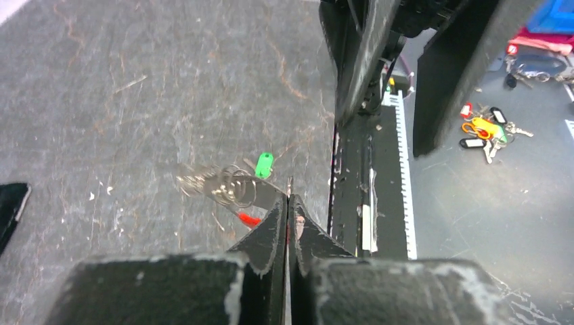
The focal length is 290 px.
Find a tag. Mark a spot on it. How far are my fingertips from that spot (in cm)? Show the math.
Where the fingertips would meet: pixel (287, 200), depth ≈ 14.9 cm
Tag: pixel (471, 142), depth ≈ 53.0 cm
Ahead = object depth − fingertip depth = 53.0 − 14.9 = 38.1 cm
Right of the fingertips ≈ 33.0 cm
Down from the fingertips ≈ -5.7 cm
Distance = √(ahead² + right² + down²) = √(38.1² + 33.0² + (-5.7)²) = 50.7 cm
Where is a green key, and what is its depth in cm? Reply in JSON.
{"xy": [266, 158], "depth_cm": 48.1}
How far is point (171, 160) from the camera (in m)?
0.47
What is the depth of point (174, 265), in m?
0.03
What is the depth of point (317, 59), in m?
0.62
